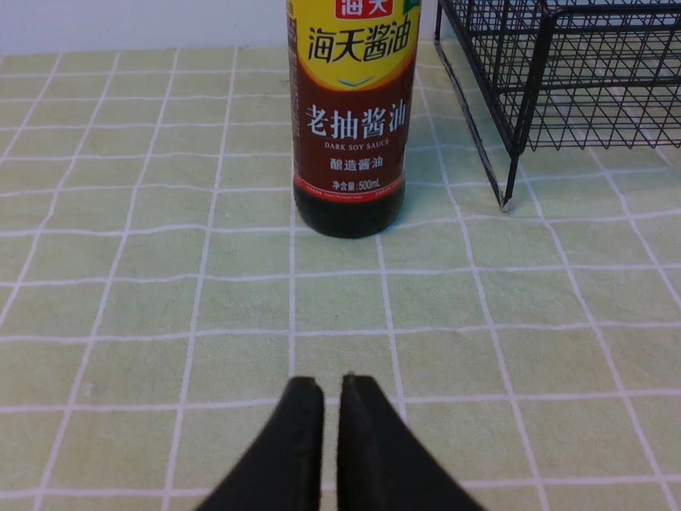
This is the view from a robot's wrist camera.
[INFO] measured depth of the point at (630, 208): 15.2 inches.
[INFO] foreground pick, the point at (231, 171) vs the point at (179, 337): The point at (179, 337).
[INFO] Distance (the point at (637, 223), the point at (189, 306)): 10.1 inches.
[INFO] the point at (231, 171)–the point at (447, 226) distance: 5.5 inches.
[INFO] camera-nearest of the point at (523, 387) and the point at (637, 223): The point at (523, 387).
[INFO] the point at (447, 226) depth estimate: 14.5 inches.
